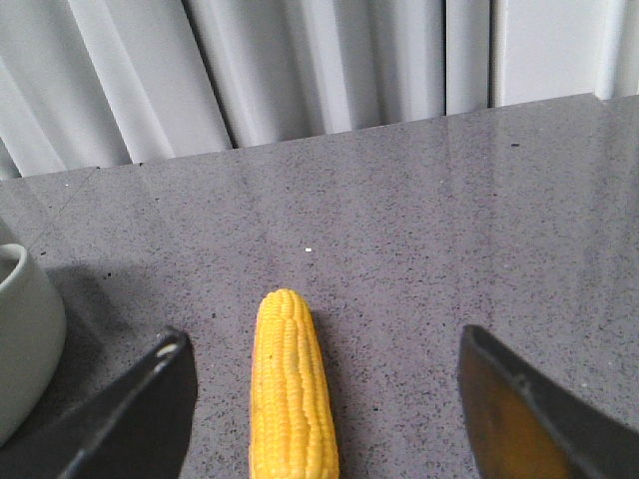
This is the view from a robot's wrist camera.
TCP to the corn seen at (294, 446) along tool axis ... 10.5 centimetres
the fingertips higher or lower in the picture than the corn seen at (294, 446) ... higher
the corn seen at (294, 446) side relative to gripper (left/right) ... left
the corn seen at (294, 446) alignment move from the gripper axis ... 1.5 centimetres left; 12.8 centimetres down
